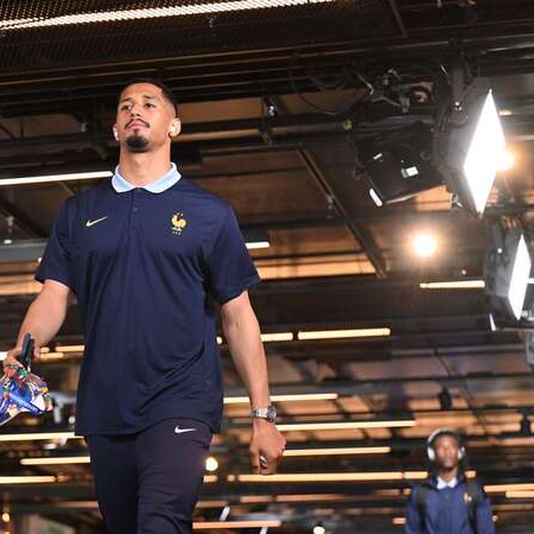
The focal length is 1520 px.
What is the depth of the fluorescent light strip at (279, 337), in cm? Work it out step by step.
Edges: (261, 338), (293, 336)
Actual size ≈ 27.3 cm
Size in pixels = √((293 - 261)² + (338 - 336)²) = 32 px
Depth = focal length × actual size / size in pixels = 1520 × 27.3 / 32 = 1296.8 cm
